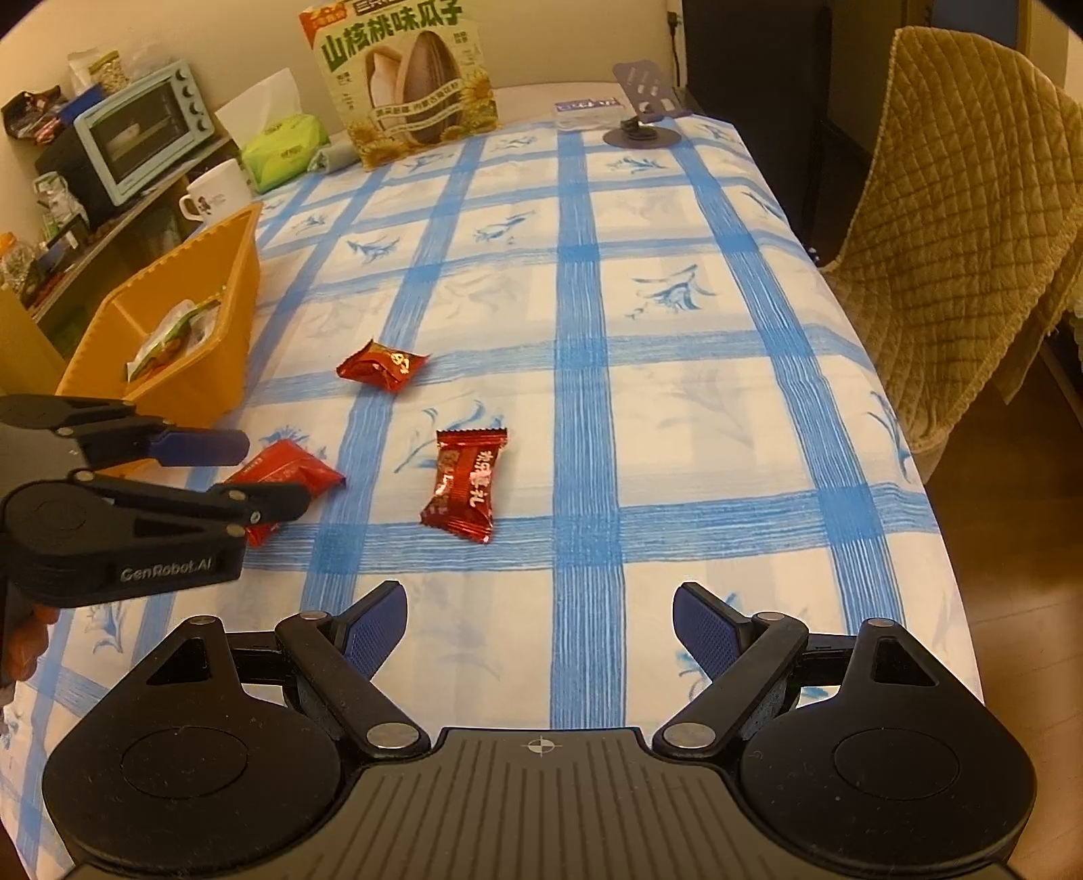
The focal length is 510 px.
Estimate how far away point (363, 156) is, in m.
0.53
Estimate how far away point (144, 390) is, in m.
0.23
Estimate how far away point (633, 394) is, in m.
0.25
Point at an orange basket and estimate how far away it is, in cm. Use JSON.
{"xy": [201, 386], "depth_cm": 26.5}
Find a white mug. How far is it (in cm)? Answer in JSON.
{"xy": [216, 193], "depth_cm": 51.2}
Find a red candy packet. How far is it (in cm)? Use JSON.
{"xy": [460, 508], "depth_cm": 21.6}
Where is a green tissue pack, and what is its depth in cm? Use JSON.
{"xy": [279, 154], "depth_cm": 57.9}
